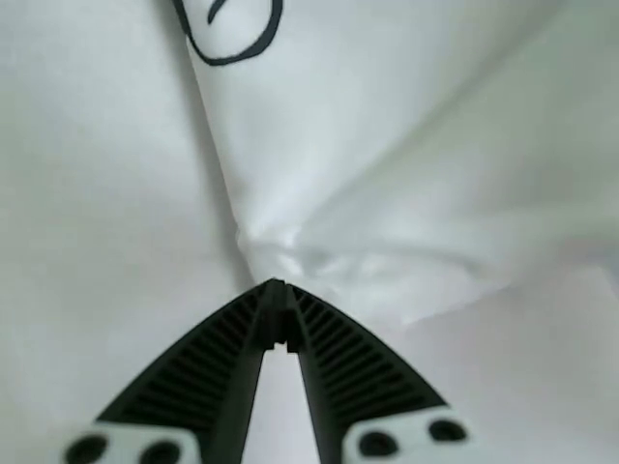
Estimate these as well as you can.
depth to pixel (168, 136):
144 millimeters
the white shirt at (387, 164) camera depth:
145 millimeters
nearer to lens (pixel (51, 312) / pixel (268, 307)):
pixel (268, 307)
